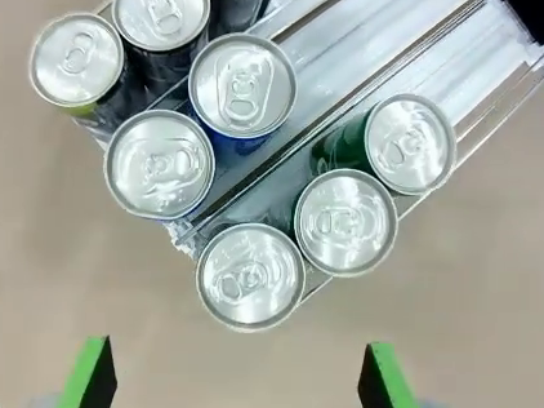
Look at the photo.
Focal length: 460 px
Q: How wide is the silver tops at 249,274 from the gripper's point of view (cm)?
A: 5.1 centimeters.
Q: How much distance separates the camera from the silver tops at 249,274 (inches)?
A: 8.5 inches.
